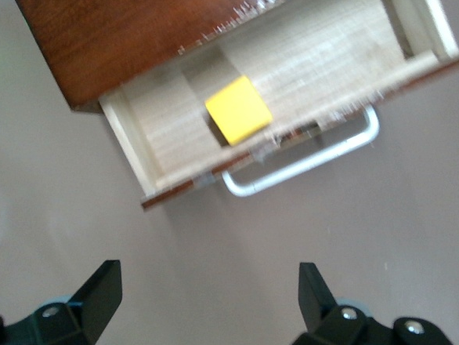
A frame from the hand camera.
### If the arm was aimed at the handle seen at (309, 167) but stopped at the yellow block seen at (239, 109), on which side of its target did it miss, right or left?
left

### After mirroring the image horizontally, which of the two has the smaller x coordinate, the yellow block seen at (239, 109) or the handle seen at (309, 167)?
the handle

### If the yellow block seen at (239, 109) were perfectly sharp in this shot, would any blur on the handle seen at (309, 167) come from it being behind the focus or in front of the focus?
behind the focus

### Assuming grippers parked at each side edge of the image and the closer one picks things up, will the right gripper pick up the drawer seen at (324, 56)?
yes

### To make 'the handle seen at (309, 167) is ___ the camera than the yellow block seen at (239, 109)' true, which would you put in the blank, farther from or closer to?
farther from

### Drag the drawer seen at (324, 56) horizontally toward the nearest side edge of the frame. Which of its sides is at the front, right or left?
right

